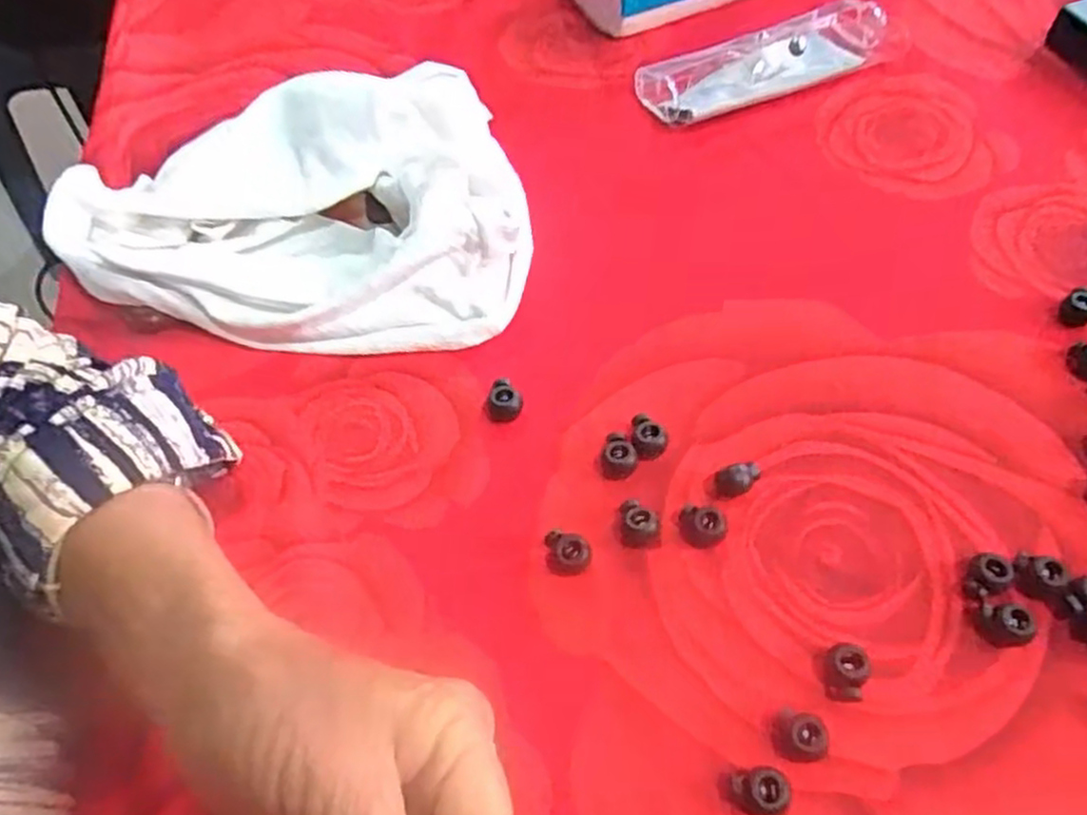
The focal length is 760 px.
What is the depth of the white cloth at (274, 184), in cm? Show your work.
Edges: (43, 237), (527, 199)
Real size ≈ 25.0 cm
Apparent size = sqrt((527 - 43)^2 + (237 - 199)^2) = 485 px
Depth = focal length * real size / apparent size = 760 * 25.0 / 485 = 39.2 cm
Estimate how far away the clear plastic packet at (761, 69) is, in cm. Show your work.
Edges: (637, 100), (887, 15)
Real size ≈ 16.1 cm
Apparent size = sqrt((887 - 637)^2 + (100 - 15)^2) = 264 px
Depth = focal length * real size / apparent size = 760 * 16.1 / 264 = 46.3 cm
